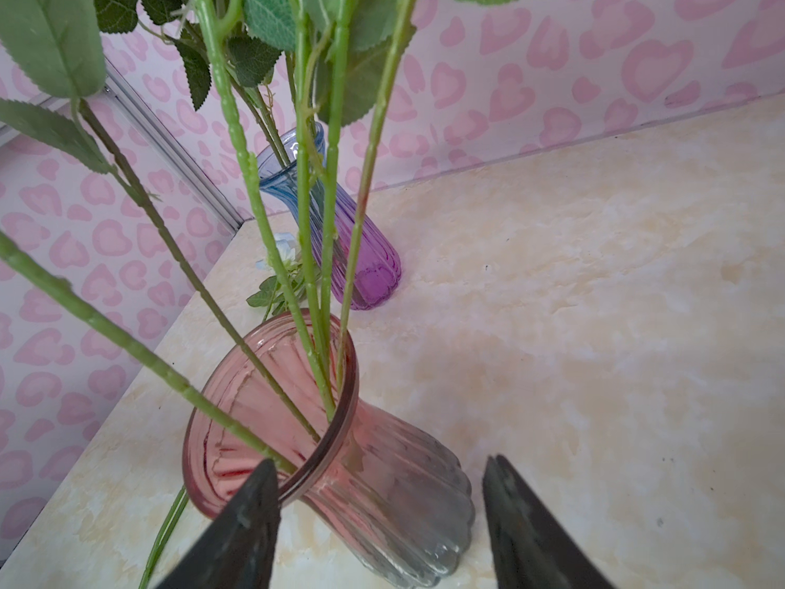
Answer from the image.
From the end effector fingertips to the purple vase seen at [377, 275] it is 37.2 cm.
Measured at the fingertips, my distance to the pink vase seen at [384, 482] is 13.6 cm.
